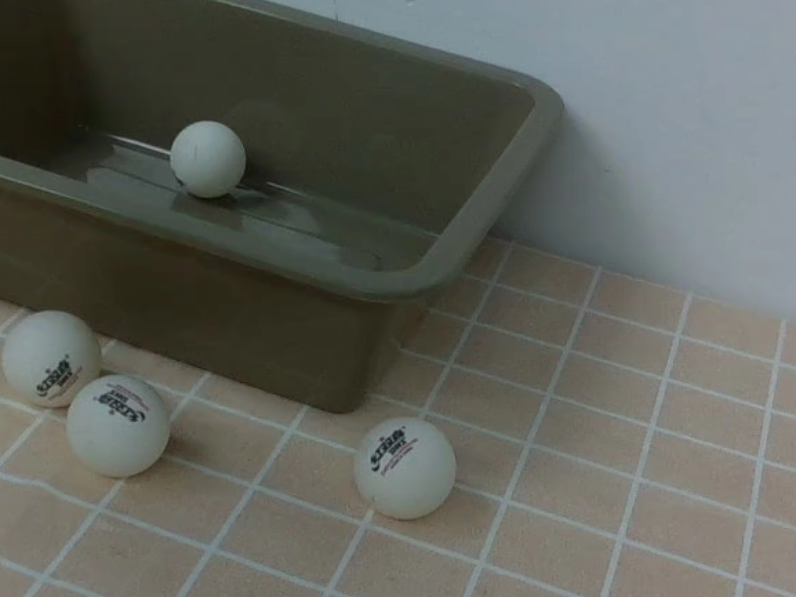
1. Depth comparison between the plain ball at (204, 148) and the small white matte ball at (119, 417): which is farther?
Options: the plain ball | the small white matte ball
the plain ball
2. For a two-finger grasp, how wide is the small white matte ball at (119, 417)?
Options: 1.5 inches | 1.1 inches
1.5 inches
3. the plain ball at (204, 148), width
Options: 0.4 inches | 0.8 inches | 1.6 inches | 3.2 inches
1.6 inches
4. What is the depth value of the olive-grey plastic tub at (8, 104)?
Options: 26.3 inches | 85.8 inches | 47.5 inches
26.3 inches
